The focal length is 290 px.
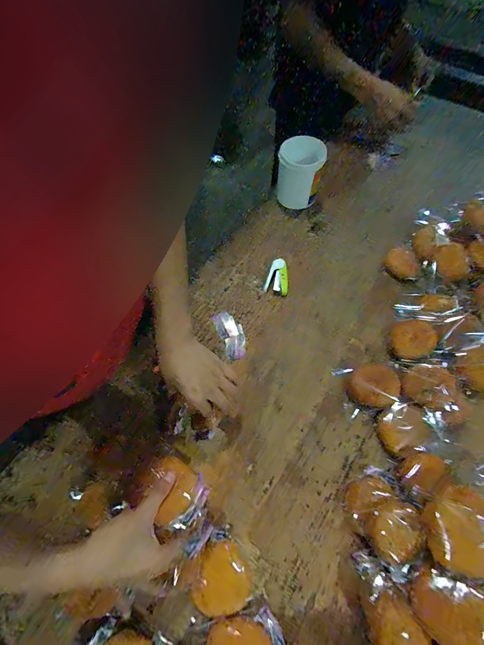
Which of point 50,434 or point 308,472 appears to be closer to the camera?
point 50,434

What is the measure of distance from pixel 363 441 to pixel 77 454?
1.491ft

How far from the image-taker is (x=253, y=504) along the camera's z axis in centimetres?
48.3

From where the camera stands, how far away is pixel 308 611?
16.33 inches

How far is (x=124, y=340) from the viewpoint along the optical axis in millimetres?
409

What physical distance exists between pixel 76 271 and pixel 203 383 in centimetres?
23.1

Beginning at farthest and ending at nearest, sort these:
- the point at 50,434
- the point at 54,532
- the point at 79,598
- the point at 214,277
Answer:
1. the point at 214,277
2. the point at 79,598
3. the point at 50,434
4. the point at 54,532

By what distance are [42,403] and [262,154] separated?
22.39 inches

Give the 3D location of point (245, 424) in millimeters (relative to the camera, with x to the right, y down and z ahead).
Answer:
(7, 187, 532)

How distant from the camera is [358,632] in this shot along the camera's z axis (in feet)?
1.301

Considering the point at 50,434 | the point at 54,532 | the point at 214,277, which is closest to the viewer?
the point at 54,532

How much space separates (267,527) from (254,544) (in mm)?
32

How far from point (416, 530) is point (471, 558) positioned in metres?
0.066

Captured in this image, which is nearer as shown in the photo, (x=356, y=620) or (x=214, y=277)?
(x=356, y=620)

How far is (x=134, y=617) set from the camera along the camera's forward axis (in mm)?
412

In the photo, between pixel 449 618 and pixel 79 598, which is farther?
pixel 79 598

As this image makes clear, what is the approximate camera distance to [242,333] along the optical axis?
2.004ft

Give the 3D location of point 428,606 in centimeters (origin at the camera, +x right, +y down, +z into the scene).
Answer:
(25.2, 38.4, 39.0)

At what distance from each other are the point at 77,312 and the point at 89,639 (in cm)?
45.3

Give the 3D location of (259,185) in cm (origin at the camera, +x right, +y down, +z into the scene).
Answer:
(3.8, -29.5, 62.5)

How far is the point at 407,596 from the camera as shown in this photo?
1.320ft

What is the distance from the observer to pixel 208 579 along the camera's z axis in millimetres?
432

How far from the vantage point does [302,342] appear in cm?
60.3
